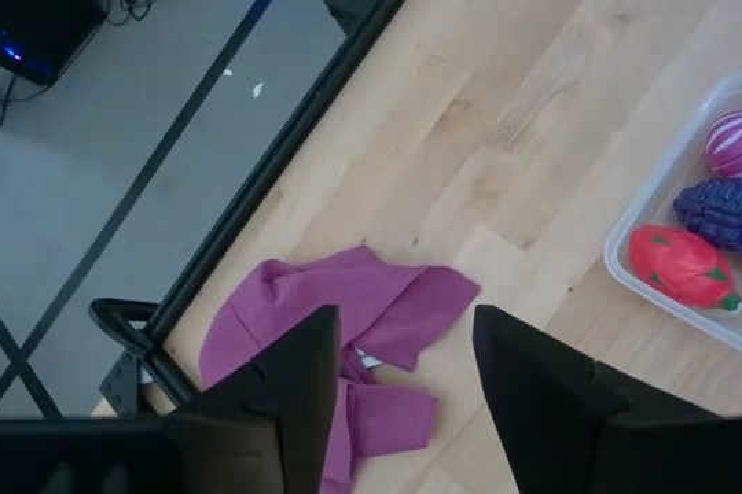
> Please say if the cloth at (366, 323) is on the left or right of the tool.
Left.
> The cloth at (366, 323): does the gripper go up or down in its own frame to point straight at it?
Down.
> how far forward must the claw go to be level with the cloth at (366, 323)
9.8 inches.
